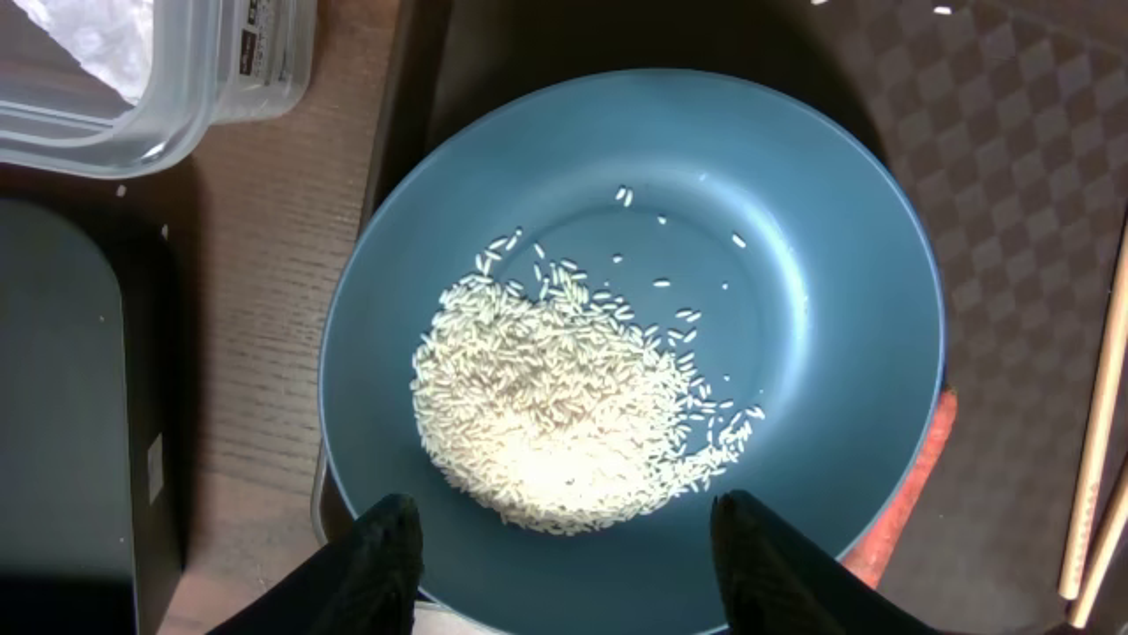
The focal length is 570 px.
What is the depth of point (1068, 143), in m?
0.22
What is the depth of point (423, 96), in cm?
19.1
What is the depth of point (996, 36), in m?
0.21
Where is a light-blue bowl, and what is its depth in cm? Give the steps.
Location: (734, 161)
Edge pixels: (323, 352), (942, 352)
Span in pixels = 942 - 323 = 619 px
Actual span ≈ 19.7 cm
Depth = focal length × actual span / span in pixels = 570 × 19.7 / 619 = 18.1 cm
